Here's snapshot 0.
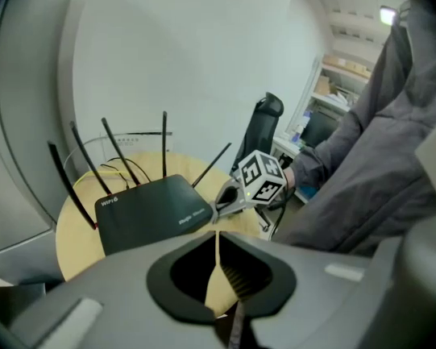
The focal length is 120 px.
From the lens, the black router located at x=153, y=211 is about 247 mm away.
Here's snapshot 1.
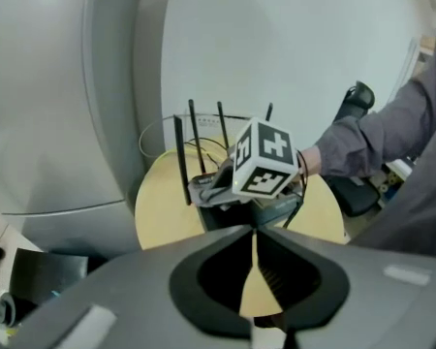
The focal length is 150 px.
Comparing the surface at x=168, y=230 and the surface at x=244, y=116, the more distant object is the surface at x=244, y=116.
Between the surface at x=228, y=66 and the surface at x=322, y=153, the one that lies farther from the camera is the surface at x=228, y=66.
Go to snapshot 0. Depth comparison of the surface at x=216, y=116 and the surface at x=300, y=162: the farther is the surface at x=216, y=116.
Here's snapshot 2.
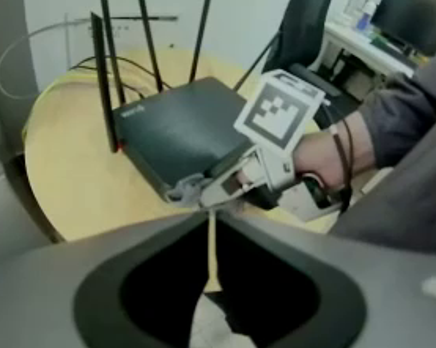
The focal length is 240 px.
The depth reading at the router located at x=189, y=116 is 384 mm.
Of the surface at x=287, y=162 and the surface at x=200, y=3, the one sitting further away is the surface at x=200, y=3.
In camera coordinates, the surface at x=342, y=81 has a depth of 1627 mm.
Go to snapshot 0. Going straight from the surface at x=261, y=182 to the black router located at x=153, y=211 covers 235 mm.
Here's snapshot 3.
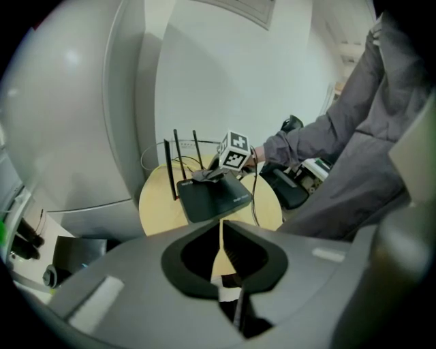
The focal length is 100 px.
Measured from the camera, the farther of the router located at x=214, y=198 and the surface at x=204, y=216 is the router located at x=214, y=198.
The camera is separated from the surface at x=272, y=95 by 555 mm.
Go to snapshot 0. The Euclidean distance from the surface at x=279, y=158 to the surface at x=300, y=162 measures 1362 mm.
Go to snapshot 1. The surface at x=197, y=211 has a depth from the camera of 316 mm.
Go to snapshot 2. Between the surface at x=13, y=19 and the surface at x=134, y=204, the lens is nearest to the surface at x=134, y=204.
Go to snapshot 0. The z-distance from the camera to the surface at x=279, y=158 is 1472 mm.
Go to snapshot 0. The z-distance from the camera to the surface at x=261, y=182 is 208 mm.
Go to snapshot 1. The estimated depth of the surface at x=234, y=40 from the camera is 382 mm.
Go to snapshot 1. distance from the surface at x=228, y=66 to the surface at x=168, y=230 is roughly 539 mm
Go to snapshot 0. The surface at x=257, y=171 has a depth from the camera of 221 mm.
